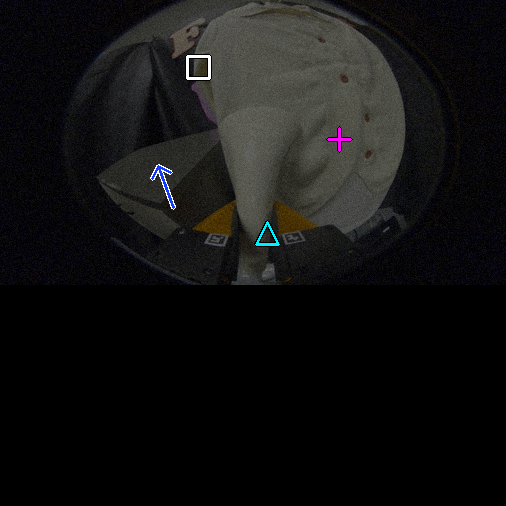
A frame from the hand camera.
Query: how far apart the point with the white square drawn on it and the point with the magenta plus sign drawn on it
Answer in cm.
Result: 26.3
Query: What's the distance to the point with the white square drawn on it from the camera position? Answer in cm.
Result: 16.2
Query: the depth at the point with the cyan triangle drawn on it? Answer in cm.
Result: 9.6
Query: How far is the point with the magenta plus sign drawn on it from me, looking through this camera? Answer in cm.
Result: 16.5
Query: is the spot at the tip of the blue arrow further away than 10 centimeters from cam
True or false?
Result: true
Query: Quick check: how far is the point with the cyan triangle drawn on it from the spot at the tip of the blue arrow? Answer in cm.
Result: 19.7
